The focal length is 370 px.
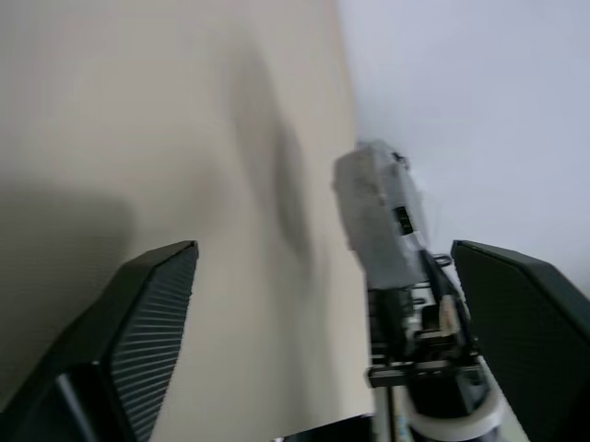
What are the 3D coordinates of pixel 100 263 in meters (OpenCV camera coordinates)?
(-0.047, 0.010, 0.087)

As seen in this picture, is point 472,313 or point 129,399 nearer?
point 129,399

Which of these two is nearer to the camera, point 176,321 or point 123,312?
point 123,312

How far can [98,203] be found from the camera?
0.286 feet

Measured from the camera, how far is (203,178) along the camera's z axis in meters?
0.137

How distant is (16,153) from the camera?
0.073 metres

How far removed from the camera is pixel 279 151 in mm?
236

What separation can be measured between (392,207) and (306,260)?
122 millimetres

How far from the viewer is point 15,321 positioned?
68 millimetres

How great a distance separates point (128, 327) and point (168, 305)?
0.018 m

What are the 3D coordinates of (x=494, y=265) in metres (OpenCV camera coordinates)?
(0.044, 0.009, 0.080)

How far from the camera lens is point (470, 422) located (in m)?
0.217

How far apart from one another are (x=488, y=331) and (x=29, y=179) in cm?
10.6

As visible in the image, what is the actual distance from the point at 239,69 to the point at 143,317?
154 millimetres

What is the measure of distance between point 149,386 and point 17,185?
0.048 meters

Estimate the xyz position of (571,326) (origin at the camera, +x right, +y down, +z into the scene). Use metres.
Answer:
(0.045, 0.017, 0.058)

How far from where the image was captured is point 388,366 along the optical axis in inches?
9.08

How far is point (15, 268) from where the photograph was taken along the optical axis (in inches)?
2.71

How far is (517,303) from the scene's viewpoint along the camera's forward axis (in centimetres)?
7.1

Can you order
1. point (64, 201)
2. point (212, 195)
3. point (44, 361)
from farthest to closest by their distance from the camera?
1. point (212, 195)
2. point (64, 201)
3. point (44, 361)

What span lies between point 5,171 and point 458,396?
0.245 meters

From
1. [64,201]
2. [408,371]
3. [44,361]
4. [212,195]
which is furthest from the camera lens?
[408,371]

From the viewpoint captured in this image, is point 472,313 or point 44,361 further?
point 472,313
